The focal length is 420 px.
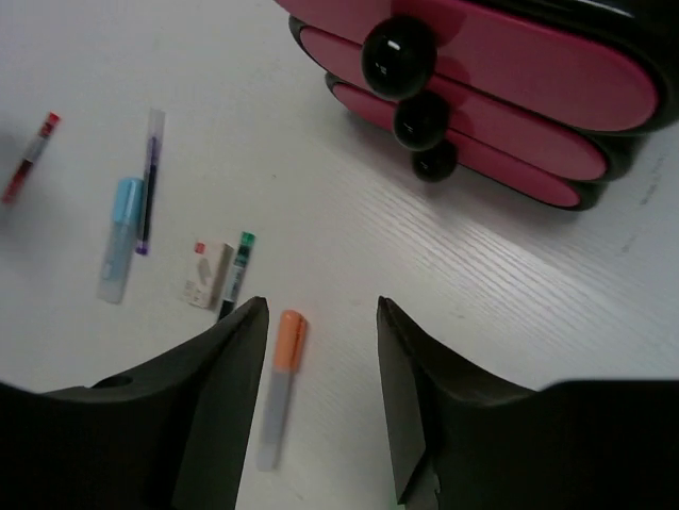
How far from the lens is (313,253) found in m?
0.332

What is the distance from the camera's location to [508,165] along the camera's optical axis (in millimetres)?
249

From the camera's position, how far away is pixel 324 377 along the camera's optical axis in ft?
1.031

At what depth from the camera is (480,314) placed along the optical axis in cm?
28.5

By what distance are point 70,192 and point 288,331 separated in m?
0.300

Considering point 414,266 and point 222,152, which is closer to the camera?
point 414,266

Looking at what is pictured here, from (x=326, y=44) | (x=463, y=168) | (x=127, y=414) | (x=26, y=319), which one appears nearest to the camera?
(x=127, y=414)

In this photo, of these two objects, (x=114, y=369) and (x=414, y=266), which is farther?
(x=114, y=369)

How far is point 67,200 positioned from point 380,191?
336mm

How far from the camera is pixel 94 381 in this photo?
38.5 cm

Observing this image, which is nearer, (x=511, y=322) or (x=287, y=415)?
(x=511, y=322)

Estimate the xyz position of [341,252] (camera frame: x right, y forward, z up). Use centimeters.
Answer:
(0.1, 32.5, 0.2)

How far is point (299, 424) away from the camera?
315mm

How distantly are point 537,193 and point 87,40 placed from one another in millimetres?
491

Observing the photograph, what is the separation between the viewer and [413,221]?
1.017 feet

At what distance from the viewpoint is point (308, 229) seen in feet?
1.106

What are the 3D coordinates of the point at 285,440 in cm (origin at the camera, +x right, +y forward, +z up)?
(-4.1, 31.6, -14.2)

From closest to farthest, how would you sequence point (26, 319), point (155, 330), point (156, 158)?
point (155, 330) < point (156, 158) < point (26, 319)

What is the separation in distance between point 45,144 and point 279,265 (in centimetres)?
32.8

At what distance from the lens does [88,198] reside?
423 mm

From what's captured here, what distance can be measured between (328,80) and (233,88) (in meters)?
0.131

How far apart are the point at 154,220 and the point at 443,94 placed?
0.294 metres

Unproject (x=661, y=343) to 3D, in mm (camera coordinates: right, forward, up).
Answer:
(196, 249, -54)
